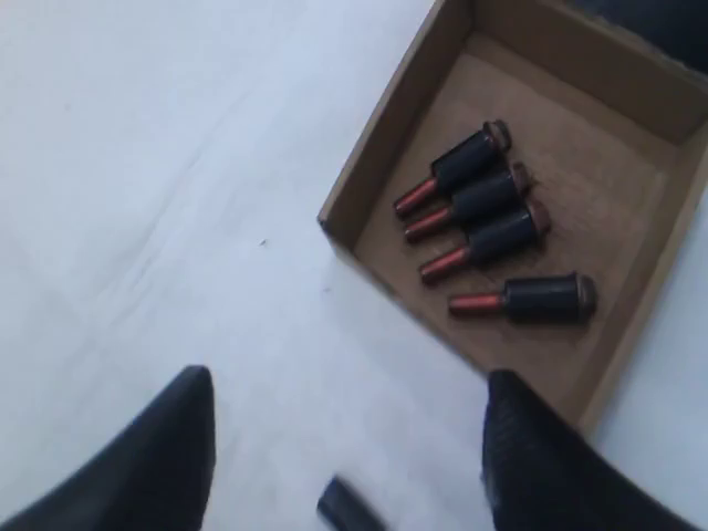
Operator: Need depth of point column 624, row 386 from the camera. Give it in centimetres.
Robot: 27.1cm
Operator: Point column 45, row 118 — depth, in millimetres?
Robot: 383mm
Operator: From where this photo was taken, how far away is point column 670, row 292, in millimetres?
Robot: 280mm
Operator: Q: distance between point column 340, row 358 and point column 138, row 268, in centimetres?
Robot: 13.6cm
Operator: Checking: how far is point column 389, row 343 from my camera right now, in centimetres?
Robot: 29.5cm
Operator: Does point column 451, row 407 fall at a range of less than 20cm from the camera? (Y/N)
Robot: N
